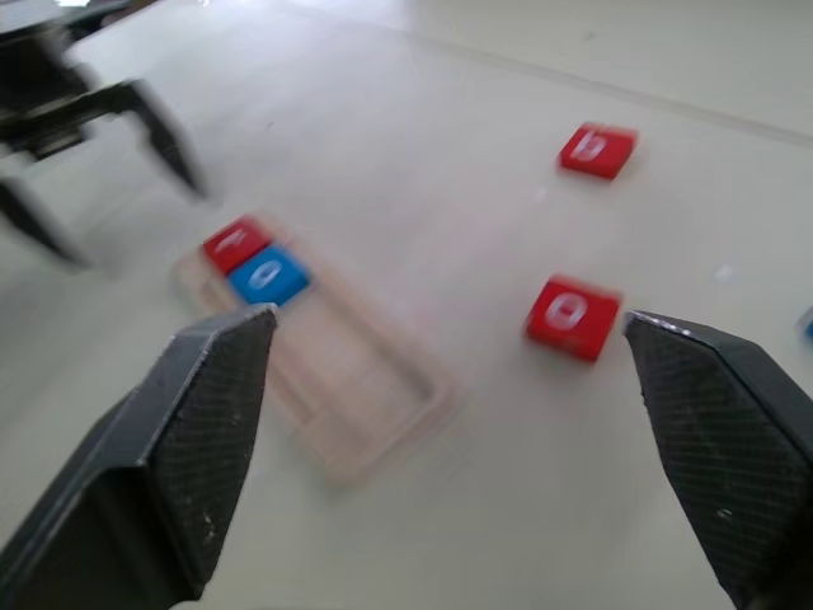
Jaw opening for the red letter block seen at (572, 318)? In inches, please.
Maybe 1.2 in.

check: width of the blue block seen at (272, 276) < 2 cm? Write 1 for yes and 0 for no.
0

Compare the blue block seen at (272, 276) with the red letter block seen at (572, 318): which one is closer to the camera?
The red letter block is the nearer one.

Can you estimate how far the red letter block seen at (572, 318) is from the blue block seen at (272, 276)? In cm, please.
Close to 14.5 cm.

